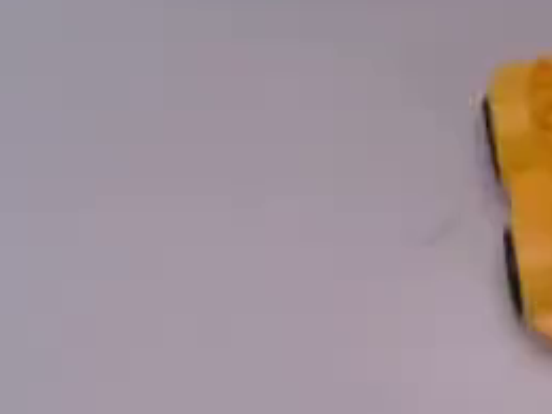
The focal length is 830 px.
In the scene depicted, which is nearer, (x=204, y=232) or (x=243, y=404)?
(x=243, y=404)

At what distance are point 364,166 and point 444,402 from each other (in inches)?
3.52

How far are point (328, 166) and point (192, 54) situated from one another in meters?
0.078

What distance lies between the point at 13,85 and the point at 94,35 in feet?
0.121

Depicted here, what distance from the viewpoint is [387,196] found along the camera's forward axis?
0.284 metres

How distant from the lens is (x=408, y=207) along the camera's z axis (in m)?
0.280

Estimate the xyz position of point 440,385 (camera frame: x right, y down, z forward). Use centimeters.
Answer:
(5.0, 5.4, 24.8)

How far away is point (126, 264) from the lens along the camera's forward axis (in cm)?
30.5

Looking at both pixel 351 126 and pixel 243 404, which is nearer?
pixel 243 404

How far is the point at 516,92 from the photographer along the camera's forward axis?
0.253 metres

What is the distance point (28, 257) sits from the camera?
31.9 cm

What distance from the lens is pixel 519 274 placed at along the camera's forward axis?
9.06 inches

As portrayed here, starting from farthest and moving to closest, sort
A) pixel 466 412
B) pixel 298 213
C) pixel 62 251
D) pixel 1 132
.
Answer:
1. pixel 1 132
2. pixel 62 251
3. pixel 298 213
4. pixel 466 412

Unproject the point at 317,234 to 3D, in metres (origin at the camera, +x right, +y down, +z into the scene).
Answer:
(0.014, 0.009, 0.286)

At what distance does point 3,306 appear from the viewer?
31.3 cm

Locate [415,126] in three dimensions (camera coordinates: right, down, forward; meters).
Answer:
(0.049, -0.028, 0.293)

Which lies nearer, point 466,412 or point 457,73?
point 466,412

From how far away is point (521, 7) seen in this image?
303 millimetres

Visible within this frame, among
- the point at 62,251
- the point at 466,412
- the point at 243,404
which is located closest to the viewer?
the point at 466,412

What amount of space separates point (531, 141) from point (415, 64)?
0.071 meters

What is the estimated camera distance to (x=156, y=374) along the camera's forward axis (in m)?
0.281
